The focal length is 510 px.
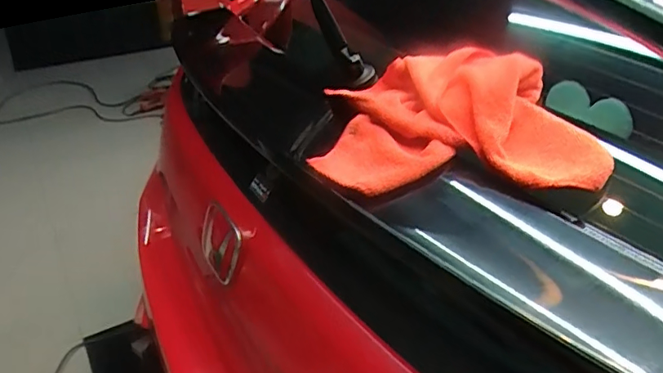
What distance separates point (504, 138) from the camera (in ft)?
1.504

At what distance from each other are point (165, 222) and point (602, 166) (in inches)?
33.51

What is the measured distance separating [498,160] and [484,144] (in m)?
0.022

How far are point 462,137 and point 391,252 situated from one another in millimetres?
126

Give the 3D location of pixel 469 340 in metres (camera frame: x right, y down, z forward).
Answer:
(0.154, 0.171, 0.565)

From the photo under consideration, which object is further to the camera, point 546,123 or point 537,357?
point 537,357

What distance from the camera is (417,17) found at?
42.40 inches

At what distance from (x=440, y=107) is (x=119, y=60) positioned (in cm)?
140.8

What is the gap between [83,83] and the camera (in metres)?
2.194

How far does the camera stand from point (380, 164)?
0.440 metres

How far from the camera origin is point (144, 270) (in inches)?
44.22

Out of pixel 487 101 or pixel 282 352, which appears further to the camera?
pixel 282 352

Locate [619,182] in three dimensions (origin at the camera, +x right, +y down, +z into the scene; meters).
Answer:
(0.244, -0.004, 0.429)

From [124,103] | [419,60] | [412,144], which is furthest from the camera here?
[124,103]

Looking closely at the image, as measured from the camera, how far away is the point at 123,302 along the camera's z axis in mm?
1835

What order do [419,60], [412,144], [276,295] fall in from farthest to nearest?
[276,295]
[419,60]
[412,144]

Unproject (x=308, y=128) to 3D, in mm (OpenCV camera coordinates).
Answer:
(-32, -79, 696)

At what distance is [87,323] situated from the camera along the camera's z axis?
1890 millimetres

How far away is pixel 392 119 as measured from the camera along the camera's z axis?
0.474 metres

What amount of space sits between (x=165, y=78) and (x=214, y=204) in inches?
53.45

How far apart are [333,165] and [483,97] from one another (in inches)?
6.13

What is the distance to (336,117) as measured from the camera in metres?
0.632

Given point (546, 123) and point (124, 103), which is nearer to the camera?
point (546, 123)
